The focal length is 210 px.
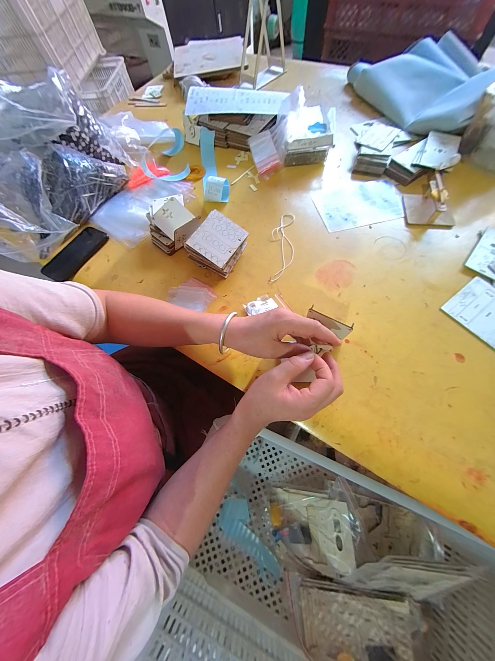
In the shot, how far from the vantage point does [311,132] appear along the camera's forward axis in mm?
565

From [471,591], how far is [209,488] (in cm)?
64.2

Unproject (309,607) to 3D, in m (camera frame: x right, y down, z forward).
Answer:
(0.149, 0.665, 0.514)

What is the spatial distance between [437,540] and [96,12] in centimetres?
318.5

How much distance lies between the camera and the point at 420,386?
0.36 m

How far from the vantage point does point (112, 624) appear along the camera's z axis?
178 millimetres

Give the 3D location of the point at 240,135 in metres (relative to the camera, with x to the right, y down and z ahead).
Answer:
(-0.022, -0.580, 0.638)

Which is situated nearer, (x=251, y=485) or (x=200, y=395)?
(x=200, y=395)

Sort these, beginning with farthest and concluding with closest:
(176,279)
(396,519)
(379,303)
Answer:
(396,519) → (176,279) → (379,303)

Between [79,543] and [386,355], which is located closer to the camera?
[79,543]

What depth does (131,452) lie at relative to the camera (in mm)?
233

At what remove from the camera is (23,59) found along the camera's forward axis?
1032mm

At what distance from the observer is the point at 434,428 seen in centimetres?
33.1

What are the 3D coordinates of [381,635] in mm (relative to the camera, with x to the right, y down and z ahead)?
(300, 683, 480)

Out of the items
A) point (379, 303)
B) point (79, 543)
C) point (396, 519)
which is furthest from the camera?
point (396, 519)

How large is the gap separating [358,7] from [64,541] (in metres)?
1.81

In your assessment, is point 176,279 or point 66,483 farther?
point 176,279

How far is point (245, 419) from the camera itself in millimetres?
277

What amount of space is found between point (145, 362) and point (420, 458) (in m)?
0.56

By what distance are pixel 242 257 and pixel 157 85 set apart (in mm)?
1010

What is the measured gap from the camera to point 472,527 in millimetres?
291

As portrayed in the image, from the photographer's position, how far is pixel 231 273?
48.0 cm

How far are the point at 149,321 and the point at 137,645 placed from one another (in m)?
0.35
